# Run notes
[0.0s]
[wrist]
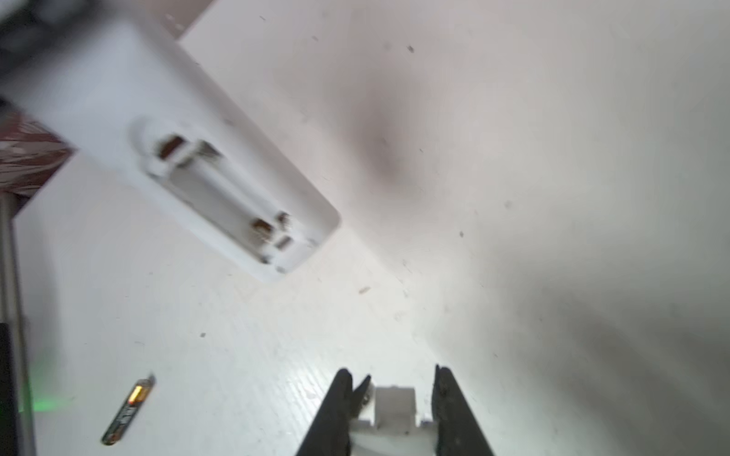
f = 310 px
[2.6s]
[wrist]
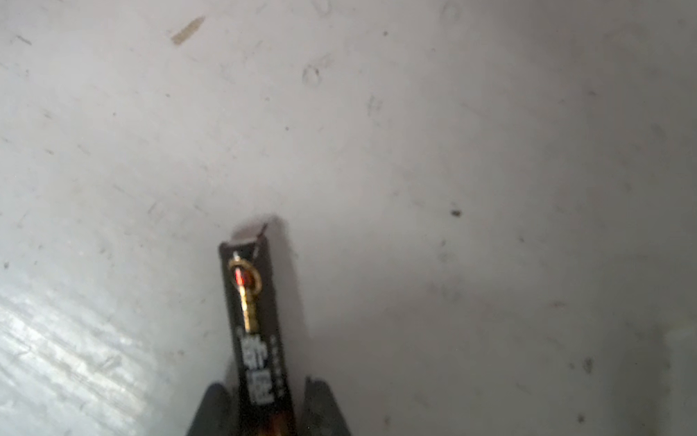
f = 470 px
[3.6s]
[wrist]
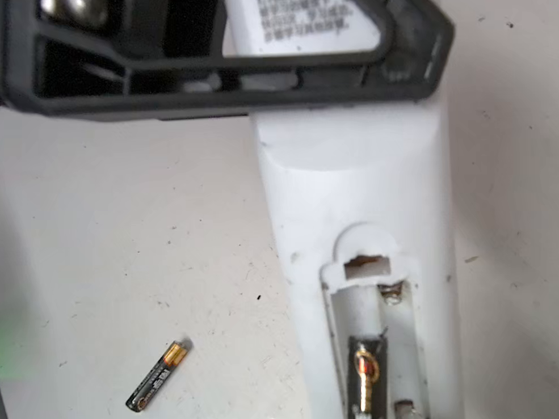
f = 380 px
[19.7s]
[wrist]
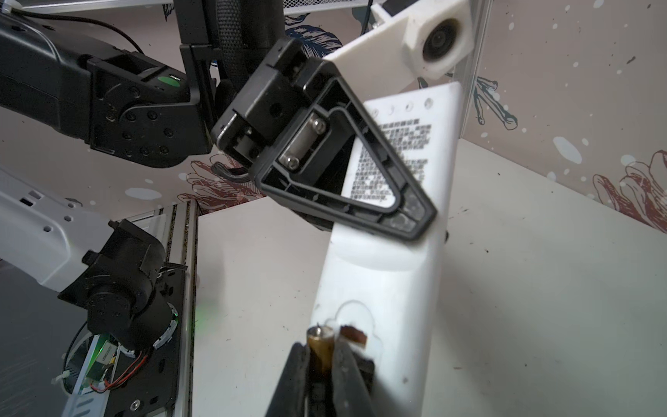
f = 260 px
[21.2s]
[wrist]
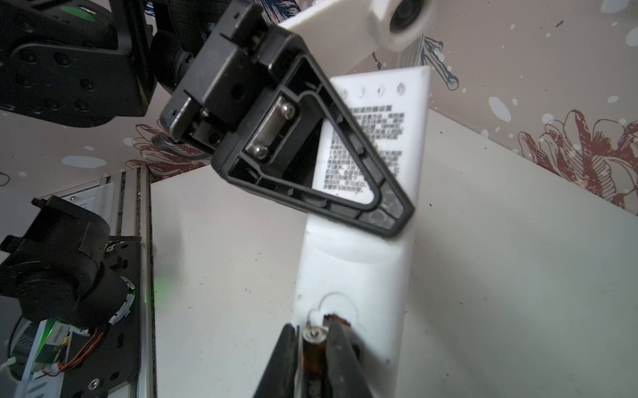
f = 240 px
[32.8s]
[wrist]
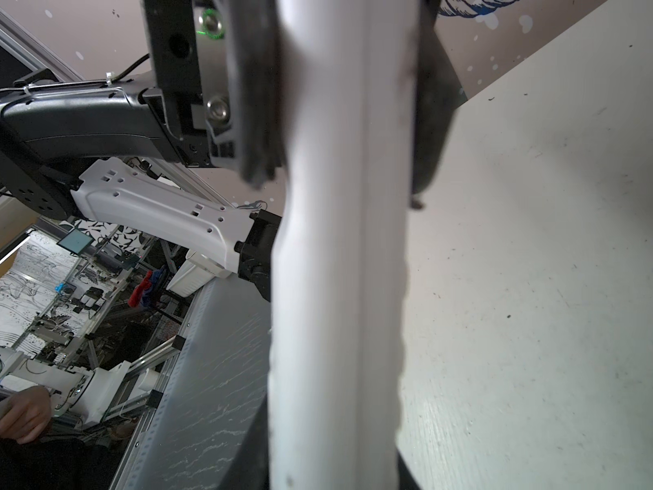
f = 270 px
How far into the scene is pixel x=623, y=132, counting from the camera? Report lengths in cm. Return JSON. {"estimate_cm": 26.5}
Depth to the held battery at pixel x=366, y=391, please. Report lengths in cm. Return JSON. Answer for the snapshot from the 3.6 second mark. {"estimate_cm": 8.5}
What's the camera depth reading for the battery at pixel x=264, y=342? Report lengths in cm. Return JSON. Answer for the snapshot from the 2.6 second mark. {"estimate_cm": 9.6}
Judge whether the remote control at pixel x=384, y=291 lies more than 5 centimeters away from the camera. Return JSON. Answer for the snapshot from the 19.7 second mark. {"estimate": true}
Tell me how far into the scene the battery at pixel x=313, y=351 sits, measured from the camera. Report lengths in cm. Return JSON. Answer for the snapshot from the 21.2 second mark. {"estimate_cm": 8.1}
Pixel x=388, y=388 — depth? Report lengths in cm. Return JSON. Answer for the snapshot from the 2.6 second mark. {"estimate_cm": 10.7}
